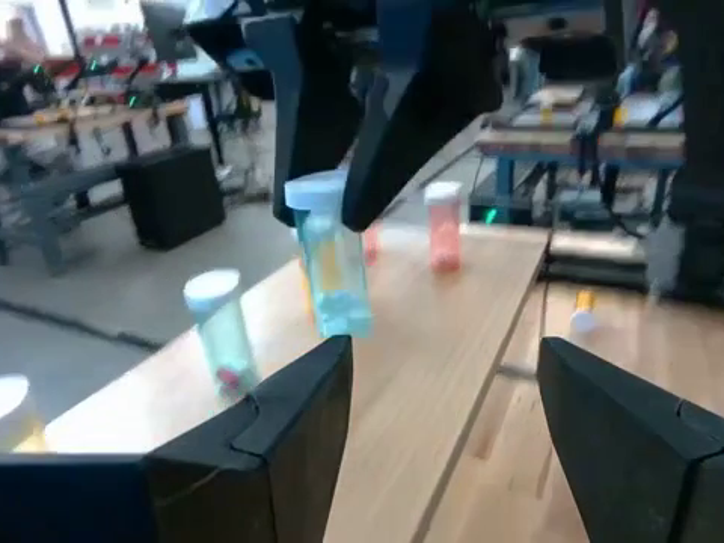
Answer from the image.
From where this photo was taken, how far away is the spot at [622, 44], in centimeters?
About 16.2 cm.
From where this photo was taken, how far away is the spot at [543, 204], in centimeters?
About 252.8 cm.
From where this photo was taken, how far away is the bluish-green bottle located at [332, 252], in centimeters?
About 17.3 cm.
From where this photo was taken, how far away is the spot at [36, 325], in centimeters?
About 259.9 cm.
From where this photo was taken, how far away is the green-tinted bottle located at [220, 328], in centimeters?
About 25.3 cm.
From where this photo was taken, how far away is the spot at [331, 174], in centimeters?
About 17.1 cm.
